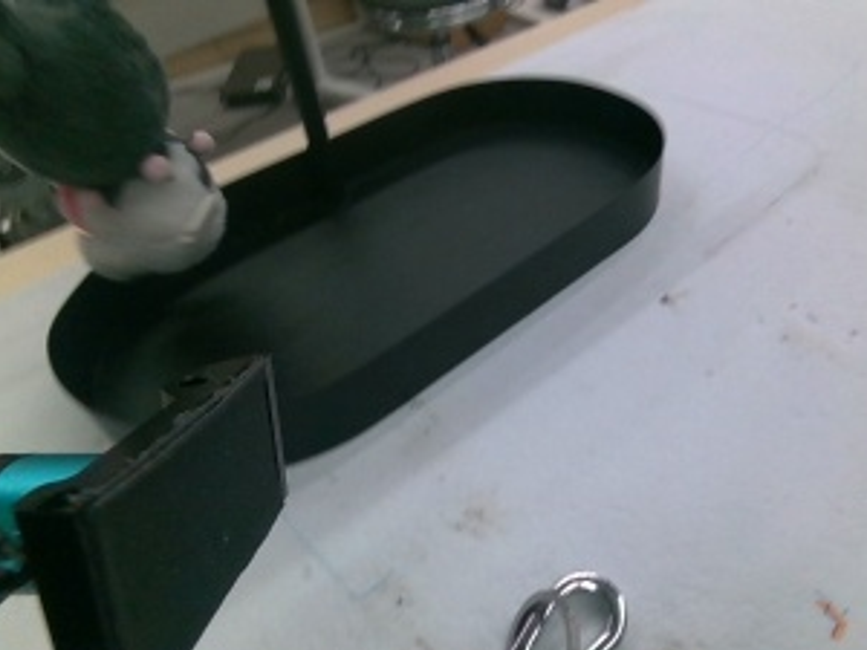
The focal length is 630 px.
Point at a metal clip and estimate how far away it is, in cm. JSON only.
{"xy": [553, 605], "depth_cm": 17.5}
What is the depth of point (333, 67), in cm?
215.4
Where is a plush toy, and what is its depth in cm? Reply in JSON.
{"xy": [50, 65], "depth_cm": 20.1}
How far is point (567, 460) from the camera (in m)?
0.216
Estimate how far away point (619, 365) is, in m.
0.245
